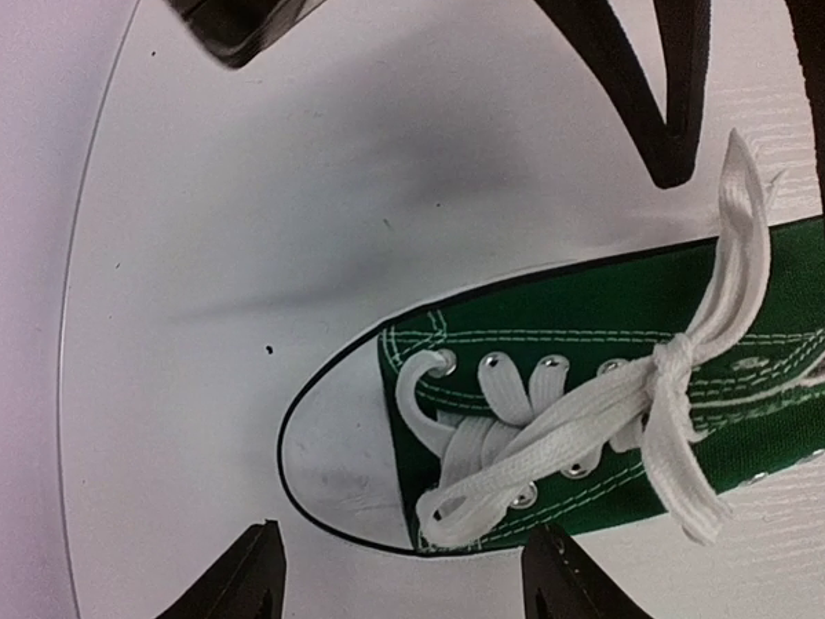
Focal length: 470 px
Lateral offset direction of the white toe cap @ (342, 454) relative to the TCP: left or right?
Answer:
left
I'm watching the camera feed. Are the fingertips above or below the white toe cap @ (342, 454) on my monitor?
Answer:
below
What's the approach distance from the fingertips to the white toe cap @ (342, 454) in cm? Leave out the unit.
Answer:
4.6
